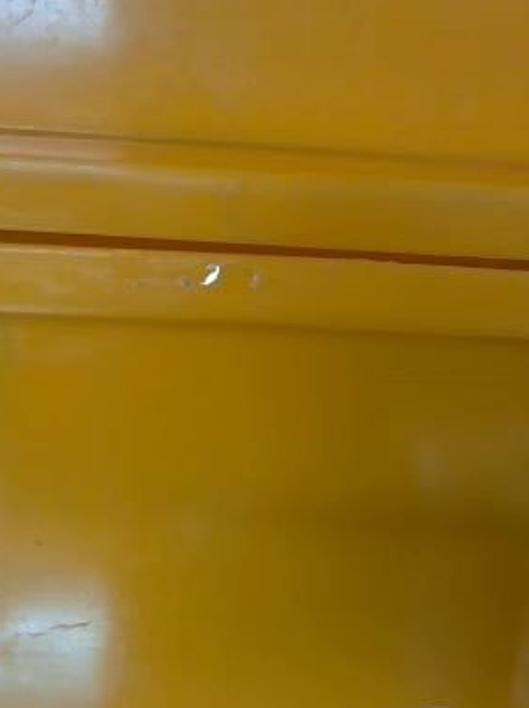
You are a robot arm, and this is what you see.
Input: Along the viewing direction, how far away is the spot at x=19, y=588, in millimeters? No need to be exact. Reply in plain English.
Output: 244 mm or so.
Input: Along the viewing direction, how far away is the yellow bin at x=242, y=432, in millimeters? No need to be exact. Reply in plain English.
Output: 234 mm or so.
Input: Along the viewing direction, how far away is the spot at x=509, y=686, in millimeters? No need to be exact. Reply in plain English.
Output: 270 mm or so.
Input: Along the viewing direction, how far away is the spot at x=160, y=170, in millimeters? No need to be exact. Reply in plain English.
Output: 149 mm or so.
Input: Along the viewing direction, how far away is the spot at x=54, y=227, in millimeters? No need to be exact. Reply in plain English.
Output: 150 mm or so.
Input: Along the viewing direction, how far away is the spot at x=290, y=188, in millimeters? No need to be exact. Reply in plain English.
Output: 151 mm or so.
